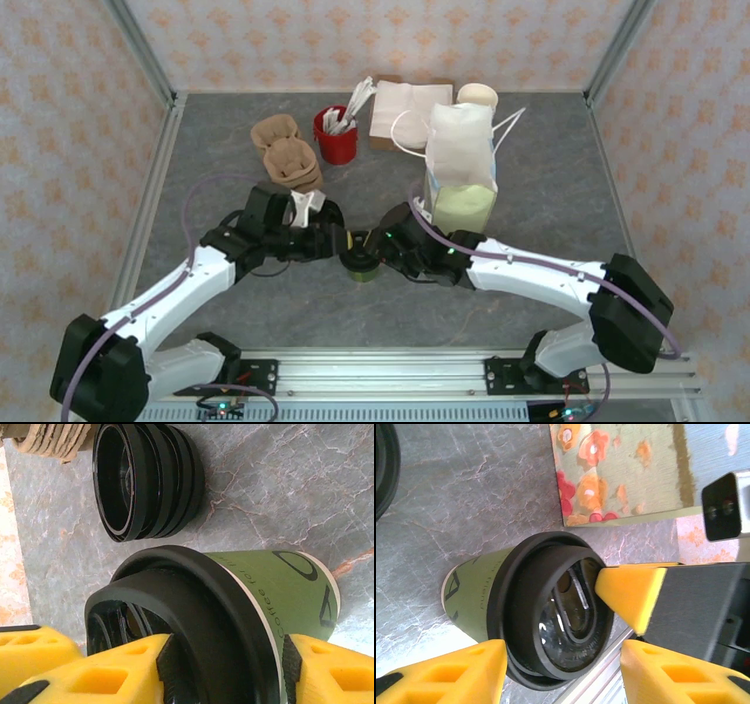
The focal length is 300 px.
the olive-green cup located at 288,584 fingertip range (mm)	47
